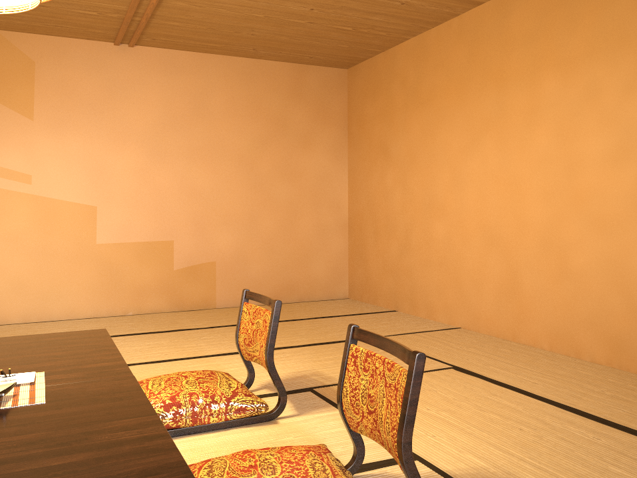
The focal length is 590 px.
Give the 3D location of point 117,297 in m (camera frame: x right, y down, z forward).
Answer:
(-1.87, 0.55, 5.50)

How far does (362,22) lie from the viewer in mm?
4886

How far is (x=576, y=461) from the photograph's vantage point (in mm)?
2174

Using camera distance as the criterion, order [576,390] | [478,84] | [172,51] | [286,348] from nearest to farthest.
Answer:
[576,390] < [286,348] < [478,84] < [172,51]

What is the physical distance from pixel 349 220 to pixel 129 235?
232cm

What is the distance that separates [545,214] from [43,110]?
166 inches

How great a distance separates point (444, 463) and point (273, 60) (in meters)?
4.81

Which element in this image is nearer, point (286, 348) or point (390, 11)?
point (286, 348)

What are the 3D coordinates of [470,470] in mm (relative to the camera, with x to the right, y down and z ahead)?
(550, 835, 2105)

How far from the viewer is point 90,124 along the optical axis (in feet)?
17.6

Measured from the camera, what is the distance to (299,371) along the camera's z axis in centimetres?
347

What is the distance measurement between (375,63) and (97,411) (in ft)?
16.1

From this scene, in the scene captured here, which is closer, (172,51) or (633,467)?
(633,467)

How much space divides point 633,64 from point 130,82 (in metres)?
4.14

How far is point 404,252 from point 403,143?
1.01m

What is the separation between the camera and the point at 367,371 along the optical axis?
1910 millimetres

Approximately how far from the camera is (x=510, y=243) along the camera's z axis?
4264mm

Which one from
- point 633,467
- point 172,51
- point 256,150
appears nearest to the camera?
point 633,467

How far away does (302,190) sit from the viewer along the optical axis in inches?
247

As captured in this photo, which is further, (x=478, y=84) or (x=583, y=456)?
(x=478, y=84)

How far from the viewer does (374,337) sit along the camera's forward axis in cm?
190

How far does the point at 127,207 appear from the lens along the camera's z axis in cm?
551

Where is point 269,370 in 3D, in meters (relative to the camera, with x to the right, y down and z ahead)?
(-0.22, 0.59, 2.62)
